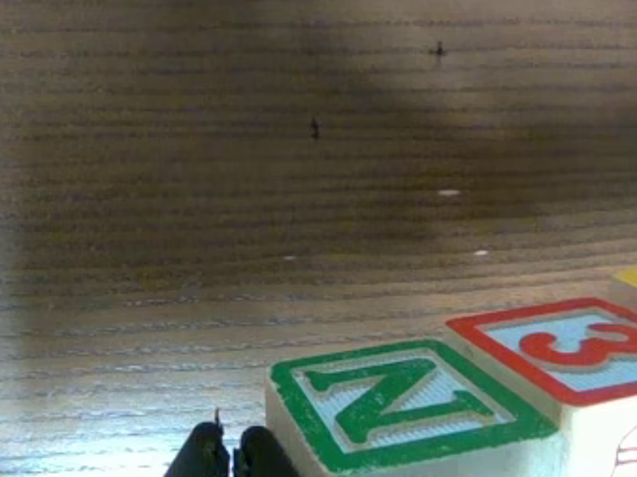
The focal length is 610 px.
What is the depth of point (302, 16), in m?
0.148
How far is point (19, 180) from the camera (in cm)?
13.7
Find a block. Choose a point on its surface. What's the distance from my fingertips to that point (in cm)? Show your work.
Where the fingertips would meet: pixel (229, 457), depth ≈ 9.5 cm
Block: pixel (426, 455), depth ≈ 7.1 cm
Forward = object depth - fingertip depth = 7.1 - 9.5 = -2.4 cm
Right of the fingertips ≈ 2.3 cm
Down from the fingertips ≈ -0.9 cm
Straight-line distance = √(forward² + right² + down²) = √((-2.4)² + 2.3² + (-0.9)²) = 3.4 cm
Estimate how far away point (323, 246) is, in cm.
15.0
